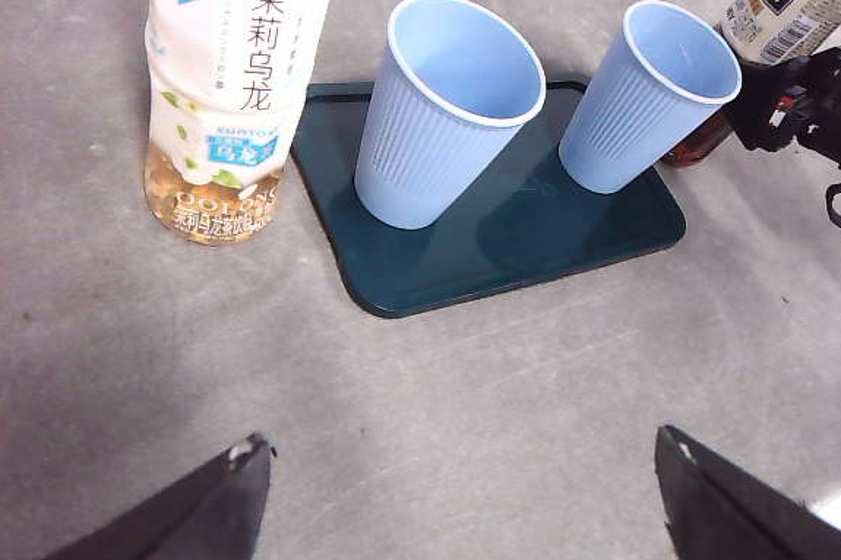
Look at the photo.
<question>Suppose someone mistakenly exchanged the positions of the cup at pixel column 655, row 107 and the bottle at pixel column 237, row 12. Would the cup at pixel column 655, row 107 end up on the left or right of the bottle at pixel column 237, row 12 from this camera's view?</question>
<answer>Left</answer>
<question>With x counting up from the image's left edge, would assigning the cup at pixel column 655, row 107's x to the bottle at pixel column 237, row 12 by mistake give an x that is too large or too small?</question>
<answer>Too large</answer>
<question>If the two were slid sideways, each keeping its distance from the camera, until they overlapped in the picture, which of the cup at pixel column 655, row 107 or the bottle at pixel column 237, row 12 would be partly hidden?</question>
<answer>The cup</answer>
